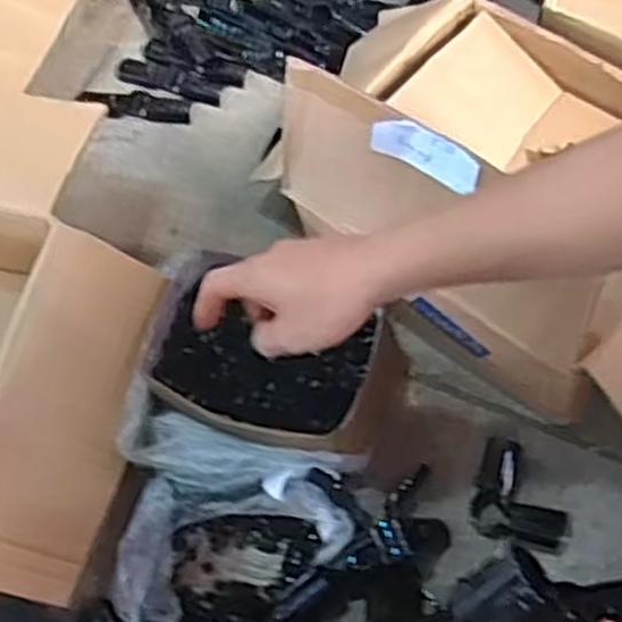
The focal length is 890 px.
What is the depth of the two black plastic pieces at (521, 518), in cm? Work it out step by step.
Edge pixels: (470, 501), (570, 526)
True size ≈ 9.0 cm
Size in the image = √((570 − 470)² + (526 − 501)²) = 103 px
Distance from the camera = focal length × true size / size in the image = 890 × 9.0 / 103 = 77.8 cm
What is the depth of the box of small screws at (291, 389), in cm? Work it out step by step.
Edge pixels: (156, 313), (396, 404)
True size ≈ 23.4 cm
Size in the image = √((396 − 156)² + (404 − 313)²) = 257 px
Distance from the camera = focal length × true size / size in the image = 890 × 23.4 / 257 = 81.0 cm
